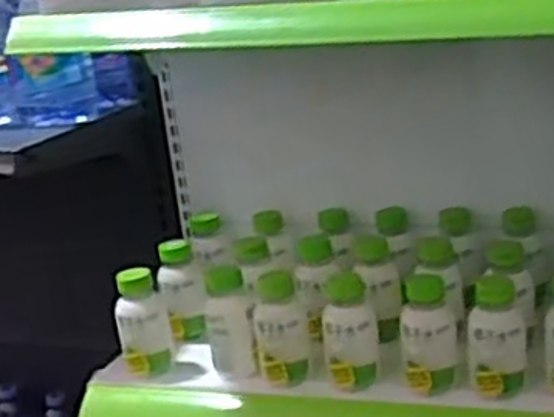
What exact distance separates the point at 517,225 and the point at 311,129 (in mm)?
318

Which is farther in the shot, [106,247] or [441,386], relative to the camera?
[106,247]

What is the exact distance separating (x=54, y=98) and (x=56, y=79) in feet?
0.08

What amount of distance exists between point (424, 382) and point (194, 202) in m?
0.51

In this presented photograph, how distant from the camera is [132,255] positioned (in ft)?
4.75

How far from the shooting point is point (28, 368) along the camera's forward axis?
160.5 centimetres

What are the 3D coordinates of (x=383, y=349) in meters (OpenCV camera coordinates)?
(0.124, 0.165, 1.061)

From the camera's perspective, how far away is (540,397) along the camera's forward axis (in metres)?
0.94

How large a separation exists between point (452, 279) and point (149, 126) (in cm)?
52.3

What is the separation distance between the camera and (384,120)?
50.76 inches

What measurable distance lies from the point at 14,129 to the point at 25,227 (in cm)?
35.3

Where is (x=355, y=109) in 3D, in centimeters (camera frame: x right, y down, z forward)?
(11.0, -13.6, 129.3)

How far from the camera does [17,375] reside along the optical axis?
1.62 metres

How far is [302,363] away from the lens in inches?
41.16

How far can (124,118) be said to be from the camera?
1.39 metres

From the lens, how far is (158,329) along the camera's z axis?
1.10 meters

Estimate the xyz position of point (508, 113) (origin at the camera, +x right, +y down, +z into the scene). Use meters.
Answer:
(0.314, -0.128, 1.244)

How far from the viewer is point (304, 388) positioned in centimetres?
104.7

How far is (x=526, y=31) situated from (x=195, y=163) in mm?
490
